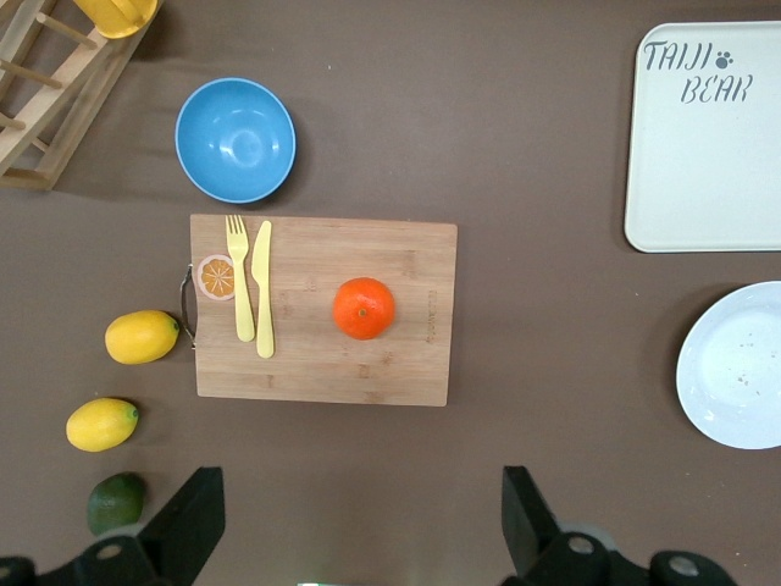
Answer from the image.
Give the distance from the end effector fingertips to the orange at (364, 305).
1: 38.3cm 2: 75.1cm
1
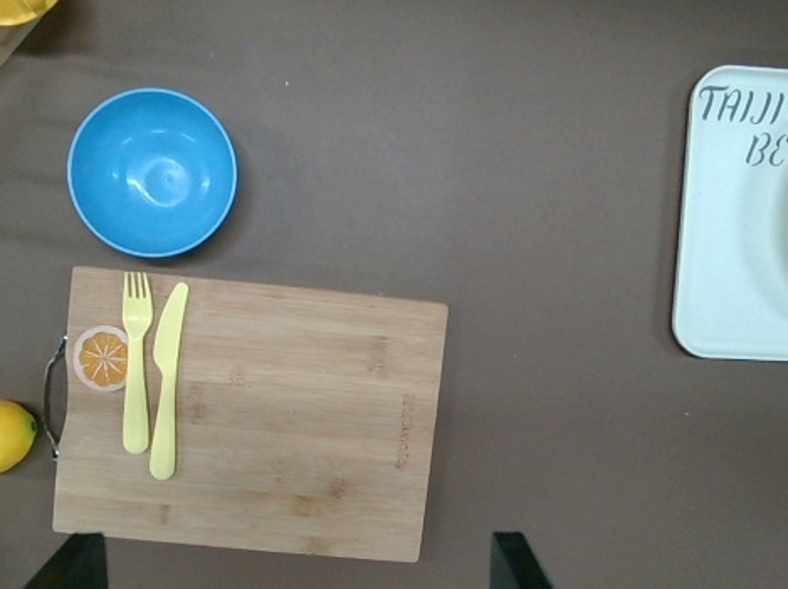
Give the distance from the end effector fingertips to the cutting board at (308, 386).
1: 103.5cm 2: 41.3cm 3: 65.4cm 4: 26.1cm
2
